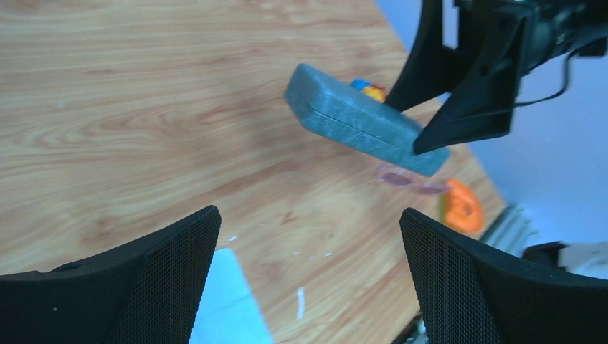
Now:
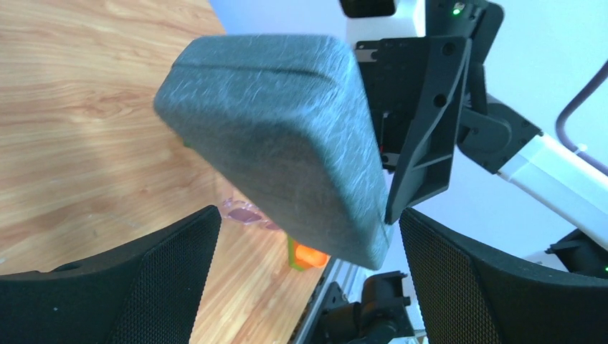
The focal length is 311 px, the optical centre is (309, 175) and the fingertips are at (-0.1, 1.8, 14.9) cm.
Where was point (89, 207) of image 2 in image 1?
[286, 166]
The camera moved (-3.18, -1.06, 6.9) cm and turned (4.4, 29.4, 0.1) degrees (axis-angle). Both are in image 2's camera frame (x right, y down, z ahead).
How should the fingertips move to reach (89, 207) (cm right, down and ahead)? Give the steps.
Match in image 1: (286, 166)
Lens distortion: small
With the camera's turn undone = (286, 166) rotated by (-4.4, -29.4, -0.1) degrees = (102, 191)
Shift in y = 191 - 207 = -16 px
Pixels from centre = 191 - 175 = 16 px
Depth = (focal length * move down - pixels from centre * move ahead) / shift = (311 * (-1.06) - 16 * 6.9) / (-16) = (-329.66 - 110.4) / (-16) = -440.06 / (-16) = 27.5 cm
Right of the camera ≈ -19.7 cm
Down from the camera ≈ 2.9 cm
Offset = (right, down, depth) - fingertips = (-19.7, 2.9, 27.5) - (-0.1, 1.8, 14.9) = (-19.6, 1.1, 12.6) cm
Between the fingers? no
